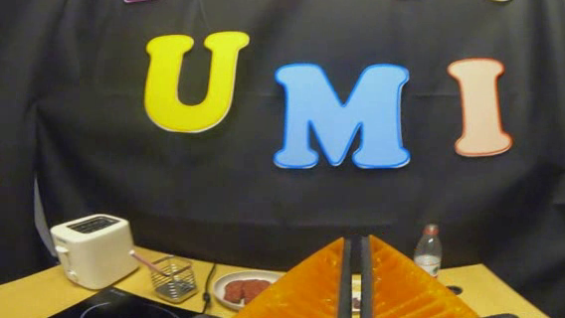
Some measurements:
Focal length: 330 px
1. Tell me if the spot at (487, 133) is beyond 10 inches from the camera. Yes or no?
Yes
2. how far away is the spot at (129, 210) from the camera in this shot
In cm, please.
93.5 centimetres
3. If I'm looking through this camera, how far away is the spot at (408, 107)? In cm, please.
76.7 centimetres
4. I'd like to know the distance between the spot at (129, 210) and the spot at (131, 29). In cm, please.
64.0 centimetres
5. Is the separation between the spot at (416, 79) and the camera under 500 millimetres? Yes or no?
No
